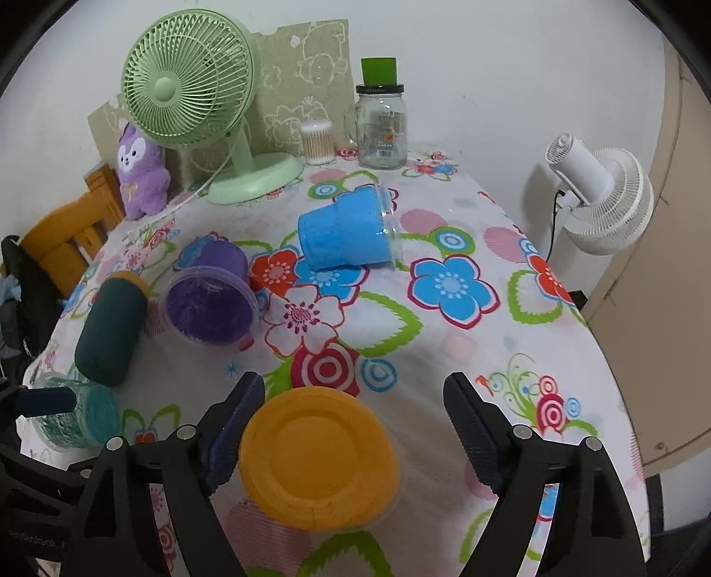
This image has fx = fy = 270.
Report the depth value at the spot at pixel x=268, y=76. Tell me briefly.
It's roughly 355 mm from the lens.
depth check: the spot at pixel x=312, y=122 vs the spot at pixel x=583, y=296, which is farther
Tell me briefly.
Probably the spot at pixel x=583, y=296.
Report the depth value at the spot at pixel x=509, y=412. Tell me briefly.
I'd estimate 151 mm.
is the spot at pixel x=253, y=463 nearer to camera compared to the spot at pixel x=149, y=187
(yes/no)
yes
How far away does the spot at pixel x=521, y=108 sit from the point where this was shot? Tell me briefly.
I'd say 417 mm.
What is the distance between the spot at pixel x=268, y=76 and the spot at pixel x=253, y=463, measured point to point? Tell me briefly.
Somewhere around 562 mm.
Report the point-to-point distance between the spot at pixel x=521, y=108 and the spot at pixel x=509, y=412. Tell me briefly.
approx 648 mm
